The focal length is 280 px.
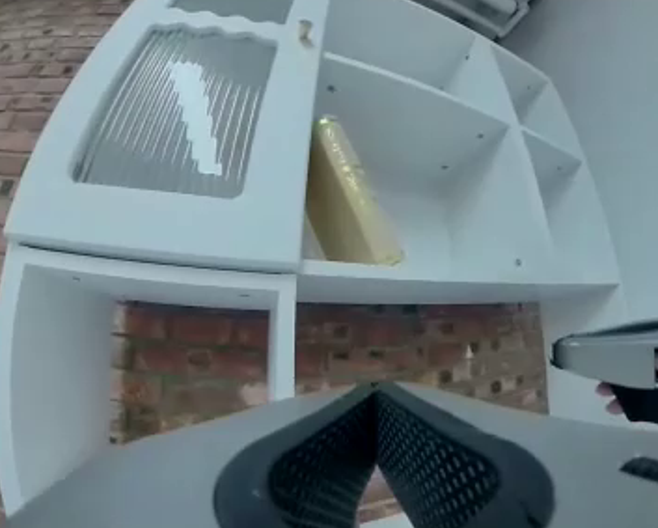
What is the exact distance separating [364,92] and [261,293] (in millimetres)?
362

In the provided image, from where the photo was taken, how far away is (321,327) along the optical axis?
58.5 cm

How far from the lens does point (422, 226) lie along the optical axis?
0.62 meters

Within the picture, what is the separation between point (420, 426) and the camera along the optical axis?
78 mm

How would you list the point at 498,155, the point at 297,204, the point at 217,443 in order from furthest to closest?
1. the point at 498,155
2. the point at 297,204
3. the point at 217,443

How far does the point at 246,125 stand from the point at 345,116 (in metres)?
0.25

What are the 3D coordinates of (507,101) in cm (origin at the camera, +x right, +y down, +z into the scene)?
(37.6, -35.1, 47.0)

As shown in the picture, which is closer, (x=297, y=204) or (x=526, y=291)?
(x=297, y=204)

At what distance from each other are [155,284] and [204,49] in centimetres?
29.7

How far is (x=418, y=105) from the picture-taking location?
0.43m

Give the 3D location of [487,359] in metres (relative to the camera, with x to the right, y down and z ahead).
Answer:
(0.422, 0.269, 0.675)

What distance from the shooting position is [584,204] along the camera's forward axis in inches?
20.39

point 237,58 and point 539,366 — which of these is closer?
point 237,58

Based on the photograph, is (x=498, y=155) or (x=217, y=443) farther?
(x=498, y=155)

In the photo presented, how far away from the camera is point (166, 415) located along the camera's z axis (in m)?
0.47

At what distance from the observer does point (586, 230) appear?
0.52 meters

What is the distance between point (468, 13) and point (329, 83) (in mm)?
1160

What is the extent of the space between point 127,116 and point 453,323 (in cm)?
75.1

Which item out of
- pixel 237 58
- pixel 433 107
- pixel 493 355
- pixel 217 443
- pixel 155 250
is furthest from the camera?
pixel 493 355

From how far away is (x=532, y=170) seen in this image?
42.7 centimetres

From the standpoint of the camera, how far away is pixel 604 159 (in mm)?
680

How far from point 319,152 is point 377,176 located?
0.29m

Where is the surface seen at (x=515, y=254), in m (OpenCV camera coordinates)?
(0.338, -0.013, 0.444)
